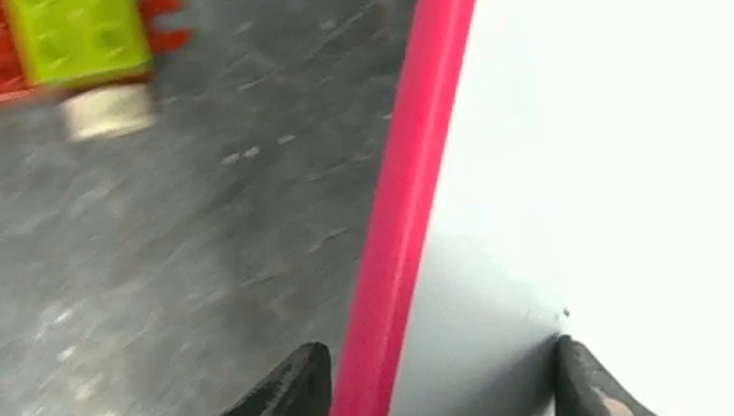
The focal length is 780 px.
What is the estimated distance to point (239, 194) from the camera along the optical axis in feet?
0.961

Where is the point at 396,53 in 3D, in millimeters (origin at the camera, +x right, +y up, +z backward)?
(12, 59, -305)

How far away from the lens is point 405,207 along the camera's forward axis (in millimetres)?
106

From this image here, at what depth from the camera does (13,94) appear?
0.254 metres

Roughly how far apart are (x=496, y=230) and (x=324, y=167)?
18.2cm

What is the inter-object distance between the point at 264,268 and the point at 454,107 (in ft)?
0.642

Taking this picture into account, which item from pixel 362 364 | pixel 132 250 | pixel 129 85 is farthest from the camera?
pixel 132 250

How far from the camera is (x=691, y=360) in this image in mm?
205

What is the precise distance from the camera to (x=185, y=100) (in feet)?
0.948

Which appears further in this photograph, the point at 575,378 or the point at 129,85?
the point at 129,85

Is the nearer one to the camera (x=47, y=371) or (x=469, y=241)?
(x=469, y=241)

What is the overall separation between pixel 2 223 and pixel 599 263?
21.0 cm

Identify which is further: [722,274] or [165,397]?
[165,397]

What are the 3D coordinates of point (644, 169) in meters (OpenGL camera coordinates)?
(0.059, 0.008, -0.161)

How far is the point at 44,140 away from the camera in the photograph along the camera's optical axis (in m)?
0.279

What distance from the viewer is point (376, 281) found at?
0.352ft

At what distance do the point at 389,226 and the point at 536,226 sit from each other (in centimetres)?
3.4

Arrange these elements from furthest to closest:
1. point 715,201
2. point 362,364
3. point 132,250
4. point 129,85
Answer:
point 132,250
point 129,85
point 715,201
point 362,364

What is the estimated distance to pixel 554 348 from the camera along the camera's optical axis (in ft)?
0.465

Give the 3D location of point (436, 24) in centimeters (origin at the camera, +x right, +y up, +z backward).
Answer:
(1.0, 2.5, -10.7)

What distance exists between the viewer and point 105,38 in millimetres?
239

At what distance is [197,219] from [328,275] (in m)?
0.052
